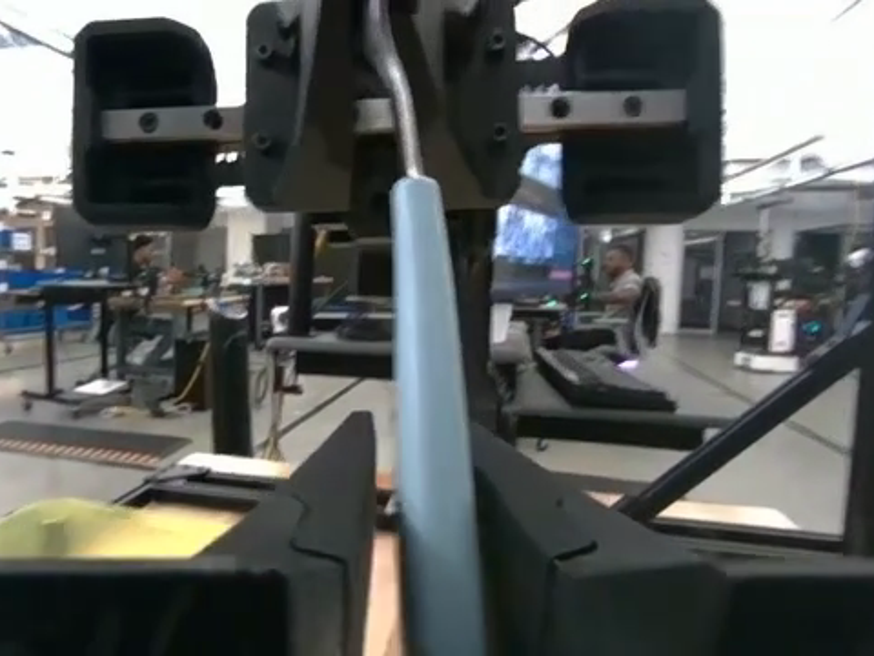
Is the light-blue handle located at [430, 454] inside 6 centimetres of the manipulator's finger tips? Yes
